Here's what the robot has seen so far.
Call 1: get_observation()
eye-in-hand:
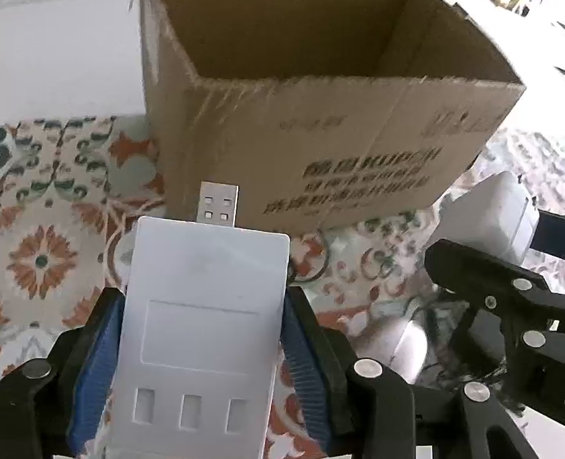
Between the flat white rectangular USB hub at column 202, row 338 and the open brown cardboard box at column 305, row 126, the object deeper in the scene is the open brown cardboard box.
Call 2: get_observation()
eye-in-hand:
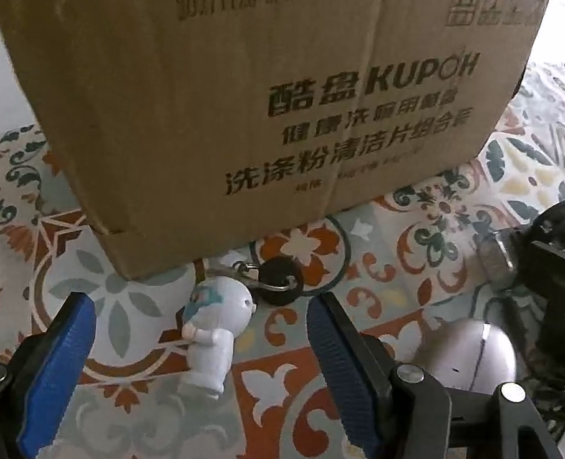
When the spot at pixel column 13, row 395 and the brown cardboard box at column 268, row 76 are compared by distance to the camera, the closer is the spot at pixel column 13, row 395.
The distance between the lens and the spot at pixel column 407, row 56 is 0.122 m.
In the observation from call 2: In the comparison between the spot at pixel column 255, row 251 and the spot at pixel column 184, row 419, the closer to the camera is the spot at pixel column 184, row 419.
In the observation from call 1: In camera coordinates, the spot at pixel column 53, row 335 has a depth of 0.208 m.
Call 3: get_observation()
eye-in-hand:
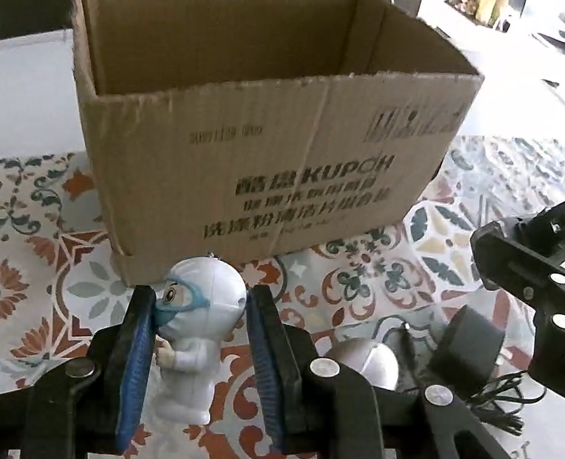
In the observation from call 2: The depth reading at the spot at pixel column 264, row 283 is 0.167 m.
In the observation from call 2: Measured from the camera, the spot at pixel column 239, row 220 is 0.163 m away.
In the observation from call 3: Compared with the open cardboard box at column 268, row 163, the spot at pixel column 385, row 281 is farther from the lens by 0.100 m.
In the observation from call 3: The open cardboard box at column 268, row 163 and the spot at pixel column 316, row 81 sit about 0.049 m from each other.
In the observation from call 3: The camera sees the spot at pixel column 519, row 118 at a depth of 0.522 m.
